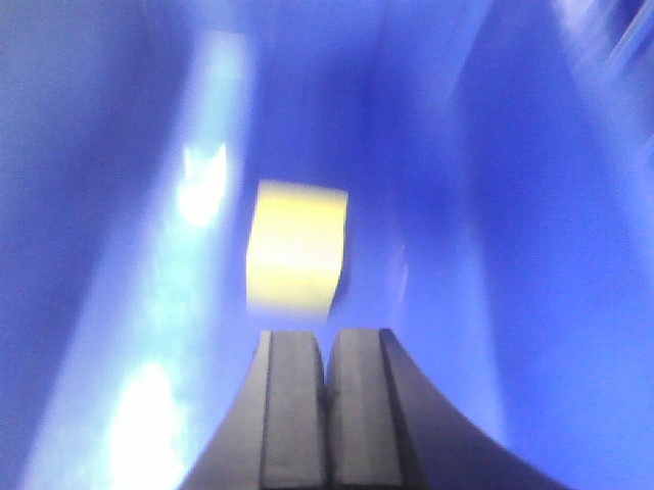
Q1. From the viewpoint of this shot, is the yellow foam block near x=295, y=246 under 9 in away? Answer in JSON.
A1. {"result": false}

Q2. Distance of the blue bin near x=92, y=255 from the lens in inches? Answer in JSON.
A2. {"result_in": 14.0}

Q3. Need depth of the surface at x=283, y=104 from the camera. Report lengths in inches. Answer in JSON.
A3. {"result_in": 18.6}

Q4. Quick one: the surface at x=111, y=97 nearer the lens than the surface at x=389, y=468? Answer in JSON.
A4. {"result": false}

